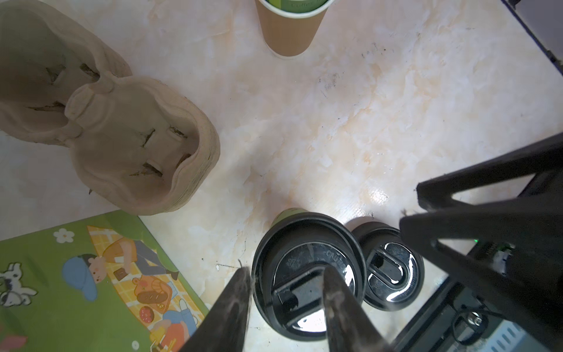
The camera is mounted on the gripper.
nearest pick (the lid near (292, 283), the spot at (84, 257)): the lid near (292, 283)
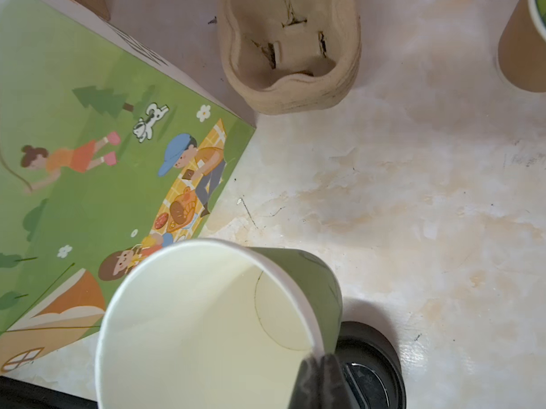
nearest pick (the spot at (537, 118), the spot at (131, 380)): the spot at (131, 380)
